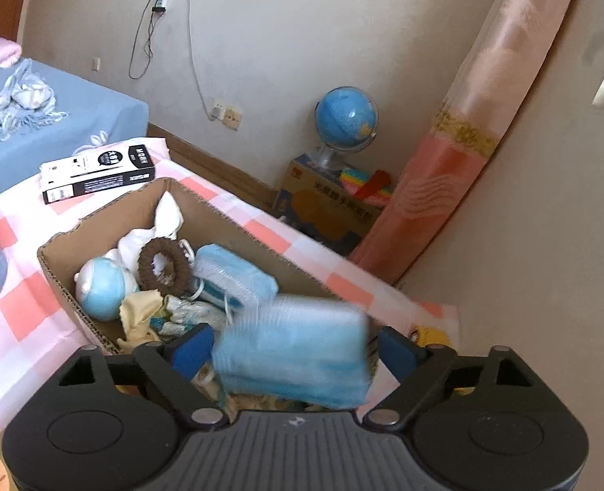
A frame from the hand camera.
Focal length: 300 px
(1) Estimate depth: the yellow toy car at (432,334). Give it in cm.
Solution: About 28.8 cm
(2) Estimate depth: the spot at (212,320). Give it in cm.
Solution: About 18.5 cm
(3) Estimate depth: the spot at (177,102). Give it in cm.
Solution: About 125.8 cm
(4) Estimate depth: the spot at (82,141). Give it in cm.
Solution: About 58.5 cm
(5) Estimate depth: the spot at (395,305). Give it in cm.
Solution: About 33.7 cm
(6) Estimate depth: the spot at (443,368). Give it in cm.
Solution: About 7.7 cm
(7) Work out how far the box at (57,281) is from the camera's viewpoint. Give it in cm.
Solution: About 14.0 cm
